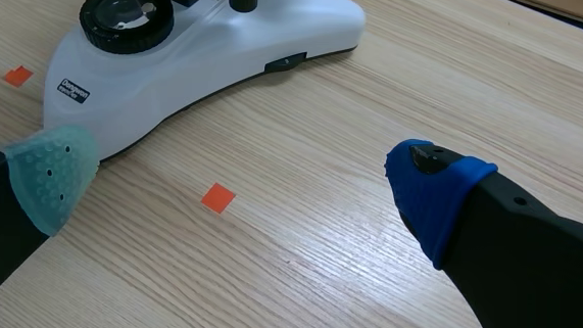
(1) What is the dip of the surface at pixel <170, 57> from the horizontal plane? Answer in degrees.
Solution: 46°
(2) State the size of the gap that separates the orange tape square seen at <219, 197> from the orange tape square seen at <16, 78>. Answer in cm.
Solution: 20 centimeters
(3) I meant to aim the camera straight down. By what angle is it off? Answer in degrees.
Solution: 30°
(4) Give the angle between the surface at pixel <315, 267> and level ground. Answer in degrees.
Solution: 0°
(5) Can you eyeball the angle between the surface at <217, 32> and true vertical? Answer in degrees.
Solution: 62°
